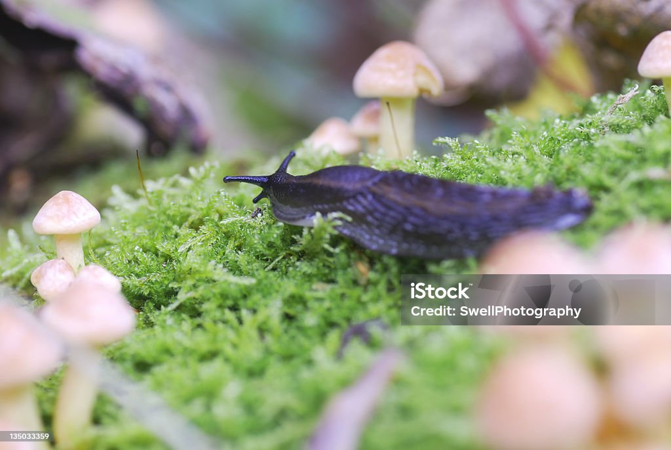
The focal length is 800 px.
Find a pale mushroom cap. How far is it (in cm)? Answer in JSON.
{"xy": [535, 255], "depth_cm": 13.7}
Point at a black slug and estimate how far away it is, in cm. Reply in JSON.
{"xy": [414, 208], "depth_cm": 16.4}
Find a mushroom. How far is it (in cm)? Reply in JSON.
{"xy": [398, 90], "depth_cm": 23.1}
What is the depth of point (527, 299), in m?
0.149
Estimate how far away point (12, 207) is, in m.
0.334
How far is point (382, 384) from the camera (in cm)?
14.4
